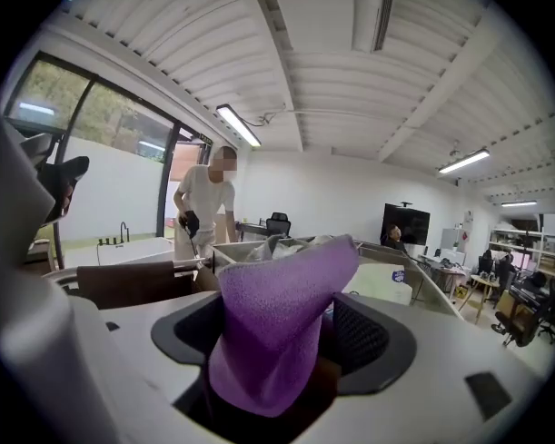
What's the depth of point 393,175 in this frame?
2.60 meters
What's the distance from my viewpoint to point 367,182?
2.78 meters
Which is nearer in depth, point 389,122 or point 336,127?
point 389,122
